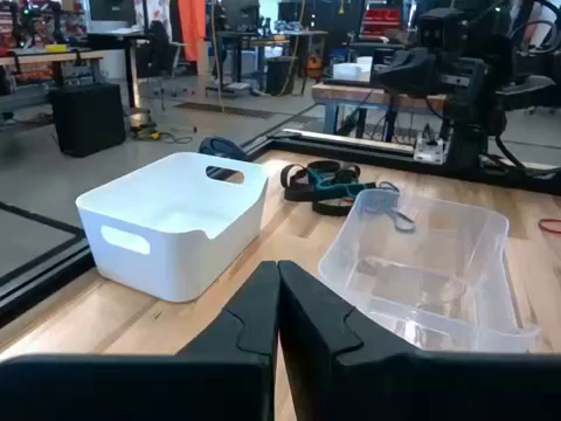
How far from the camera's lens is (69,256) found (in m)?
0.376

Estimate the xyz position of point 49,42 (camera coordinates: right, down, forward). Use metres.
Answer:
(-2.079, -1.515, 3.223)

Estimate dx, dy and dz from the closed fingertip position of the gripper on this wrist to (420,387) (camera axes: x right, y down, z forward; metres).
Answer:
(0.014, -0.003, -0.072)

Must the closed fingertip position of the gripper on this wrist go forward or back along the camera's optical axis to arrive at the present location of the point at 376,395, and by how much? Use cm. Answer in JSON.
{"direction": "back", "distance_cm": 6.4}

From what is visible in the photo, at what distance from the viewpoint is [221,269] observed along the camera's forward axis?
392mm

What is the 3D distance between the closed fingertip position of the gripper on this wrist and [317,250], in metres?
0.346

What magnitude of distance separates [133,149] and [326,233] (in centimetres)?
342.4

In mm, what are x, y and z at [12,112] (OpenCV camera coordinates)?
(-2349, -858, 3100)

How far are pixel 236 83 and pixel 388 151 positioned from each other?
554.6 cm

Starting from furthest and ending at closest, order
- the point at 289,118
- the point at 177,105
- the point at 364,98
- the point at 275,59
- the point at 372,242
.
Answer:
the point at 275,59 > the point at 177,105 > the point at 289,118 > the point at 364,98 > the point at 372,242

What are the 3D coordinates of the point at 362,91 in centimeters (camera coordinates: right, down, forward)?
(36.4, -53.0, 173.5)

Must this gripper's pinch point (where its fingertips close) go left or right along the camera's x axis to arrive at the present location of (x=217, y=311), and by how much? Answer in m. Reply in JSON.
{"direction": "left", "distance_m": 0.058}

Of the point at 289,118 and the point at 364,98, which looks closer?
the point at 364,98

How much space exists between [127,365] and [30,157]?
151.77 inches

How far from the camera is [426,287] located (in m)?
0.402

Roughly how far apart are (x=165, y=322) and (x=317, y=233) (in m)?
0.233

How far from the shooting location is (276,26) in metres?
5.667

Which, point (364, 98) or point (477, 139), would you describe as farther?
point (364, 98)

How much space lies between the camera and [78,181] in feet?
8.980

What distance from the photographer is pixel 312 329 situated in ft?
0.228

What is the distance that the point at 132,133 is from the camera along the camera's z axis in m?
4.056

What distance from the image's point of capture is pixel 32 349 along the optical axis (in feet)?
0.930

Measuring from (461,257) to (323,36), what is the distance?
5.836m

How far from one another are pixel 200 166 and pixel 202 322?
0.233m

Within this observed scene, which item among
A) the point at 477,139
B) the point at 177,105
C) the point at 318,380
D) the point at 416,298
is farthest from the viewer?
the point at 177,105

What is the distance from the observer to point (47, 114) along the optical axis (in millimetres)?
3607

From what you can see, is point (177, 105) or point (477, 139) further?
point (177, 105)
